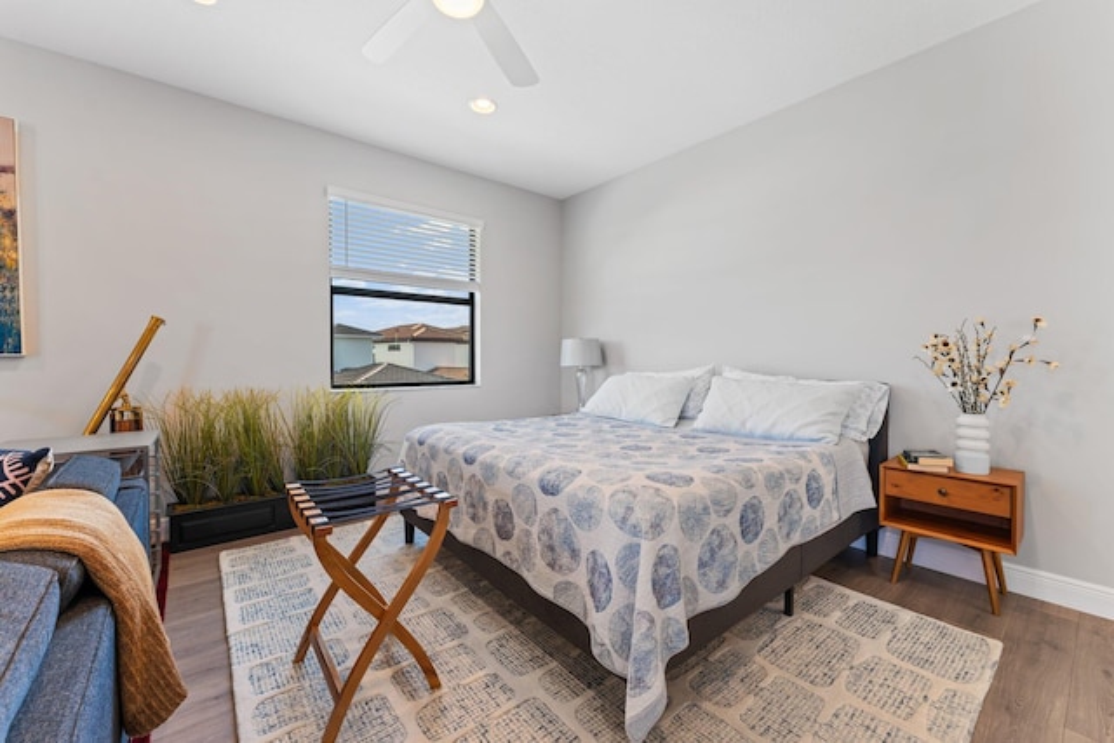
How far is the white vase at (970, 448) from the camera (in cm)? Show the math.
Endpoints: (972, 413), (972, 475)
Actual size ≈ 27.5 cm
Size in the image = 475 - 413 = 62 px
Focal length ≈ 470 px
Distance from the camera = focal length * actual size / size in the image = 470 * 27.5 / 62 = 208.5 cm
